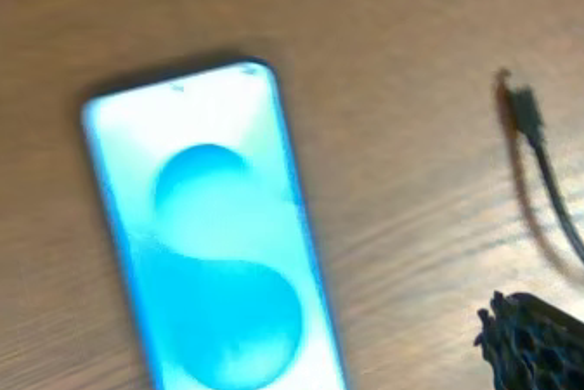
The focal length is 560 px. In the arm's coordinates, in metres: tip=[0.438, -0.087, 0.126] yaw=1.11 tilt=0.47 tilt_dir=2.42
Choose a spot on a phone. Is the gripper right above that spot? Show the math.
Phone: at (188, 136)
Going straight down, the gripper lands at: (196, 201)
Error right in the picture ~ -0.004 m
Error up in the picture ~ 0.026 m
Picture right, in the arm's axes = (cos(yaw), sin(yaw)) = (cos(1.11), sin(1.11)) = (0.445, 0.896)
Picture up, in the arm's axes = (-sin(yaw), cos(yaw)) = (-0.896, 0.445)
Move = error right * picture right + error up * picture up = -0.004 * (0.445, 0.896) + 0.026 * (-0.896, 0.445) = (-0.025, 0.008) m
Goal = tip + move = (0.438, -0.087) + (-0.025, 0.008) = (0.413, -0.079) m
Length of the move = sqrt((-0.025)**2 + 0.008**2) = 0.026 m
Lined up (within 0.02 m)? 0.026 >= 0.02, so no
